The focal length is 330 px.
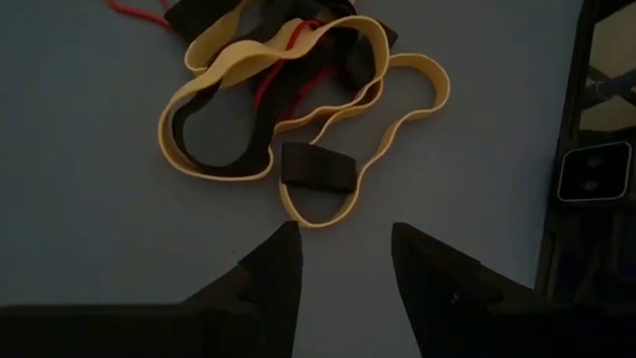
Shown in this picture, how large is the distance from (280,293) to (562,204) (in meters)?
0.26

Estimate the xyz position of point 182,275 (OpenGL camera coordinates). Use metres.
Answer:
(-0.076, -0.054, -0.182)

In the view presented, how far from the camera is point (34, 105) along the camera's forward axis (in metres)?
0.18

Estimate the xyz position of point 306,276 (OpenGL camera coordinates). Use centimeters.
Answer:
(-0.7, -5.9, -20.0)

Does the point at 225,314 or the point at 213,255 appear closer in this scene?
the point at 225,314

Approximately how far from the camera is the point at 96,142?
0.594 ft

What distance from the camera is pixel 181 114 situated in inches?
6.68

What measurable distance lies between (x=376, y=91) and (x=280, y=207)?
0.10m

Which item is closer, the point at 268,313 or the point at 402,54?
the point at 268,313

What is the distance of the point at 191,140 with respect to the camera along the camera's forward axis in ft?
0.64

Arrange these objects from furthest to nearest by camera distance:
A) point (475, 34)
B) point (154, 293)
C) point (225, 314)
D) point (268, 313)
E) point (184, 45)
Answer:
point (475, 34) → point (184, 45) → point (154, 293) → point (268, 313) → point (225, 314)

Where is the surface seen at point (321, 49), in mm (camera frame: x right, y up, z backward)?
(2, 79, -200)

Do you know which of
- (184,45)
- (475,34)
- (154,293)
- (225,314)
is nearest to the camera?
(225,314)

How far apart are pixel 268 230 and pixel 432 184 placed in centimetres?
12.1

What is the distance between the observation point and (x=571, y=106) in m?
0.28

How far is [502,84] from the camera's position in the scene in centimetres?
26.7

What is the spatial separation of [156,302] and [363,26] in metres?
0.20

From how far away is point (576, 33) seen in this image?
0.30m

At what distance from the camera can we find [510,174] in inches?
10.01

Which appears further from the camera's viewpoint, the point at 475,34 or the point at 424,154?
the point at 475,34

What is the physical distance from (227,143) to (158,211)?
0.181ft

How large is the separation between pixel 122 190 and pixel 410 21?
0.23 meters

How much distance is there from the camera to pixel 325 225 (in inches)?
7.58
